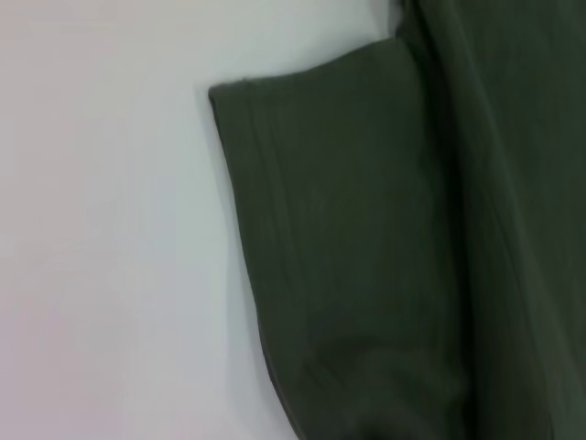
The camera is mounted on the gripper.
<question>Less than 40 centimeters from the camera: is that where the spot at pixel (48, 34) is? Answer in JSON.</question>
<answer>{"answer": true}</answer>
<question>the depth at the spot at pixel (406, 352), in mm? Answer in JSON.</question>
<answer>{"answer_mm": 202}</answer>
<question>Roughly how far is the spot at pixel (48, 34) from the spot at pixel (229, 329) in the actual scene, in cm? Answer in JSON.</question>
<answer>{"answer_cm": 11.4}</answer>
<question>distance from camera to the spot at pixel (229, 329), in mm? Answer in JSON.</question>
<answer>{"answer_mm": 185}</answer>
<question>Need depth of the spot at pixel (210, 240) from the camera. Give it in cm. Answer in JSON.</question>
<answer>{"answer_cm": 18.9}</answer>
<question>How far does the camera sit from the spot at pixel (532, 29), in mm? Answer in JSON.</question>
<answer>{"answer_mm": 254}</answer>
